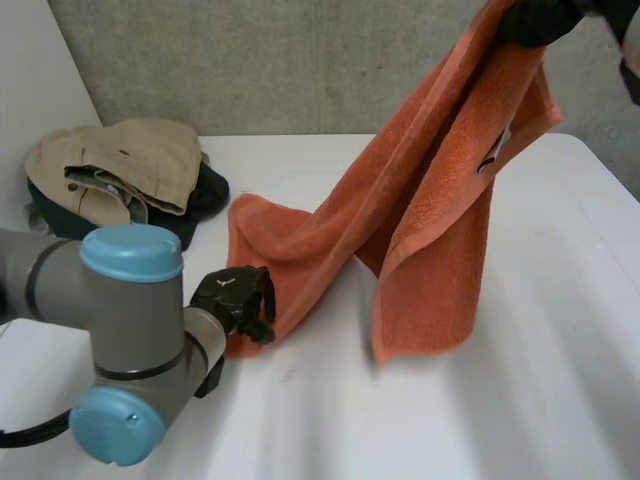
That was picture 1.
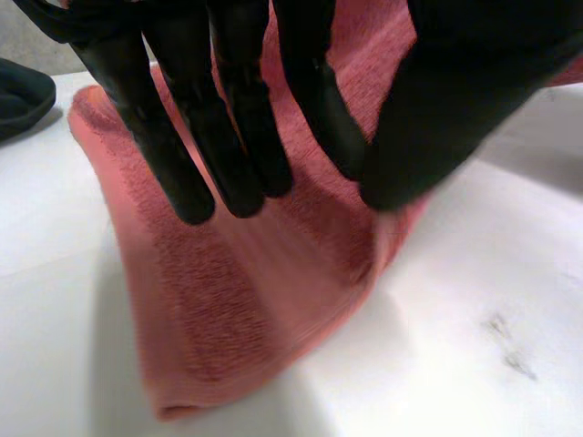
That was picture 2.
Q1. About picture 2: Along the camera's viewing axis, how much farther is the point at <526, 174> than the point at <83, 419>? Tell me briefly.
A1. My estimate is 9.2 cm.

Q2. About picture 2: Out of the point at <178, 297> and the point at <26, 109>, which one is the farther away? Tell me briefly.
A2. The farther one is the point at <26, 109>.

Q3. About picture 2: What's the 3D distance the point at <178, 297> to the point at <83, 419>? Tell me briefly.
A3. They're about 5.2 cm apart.

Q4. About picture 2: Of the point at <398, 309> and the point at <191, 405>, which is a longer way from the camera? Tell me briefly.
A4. The point at <398, 309> is farther.

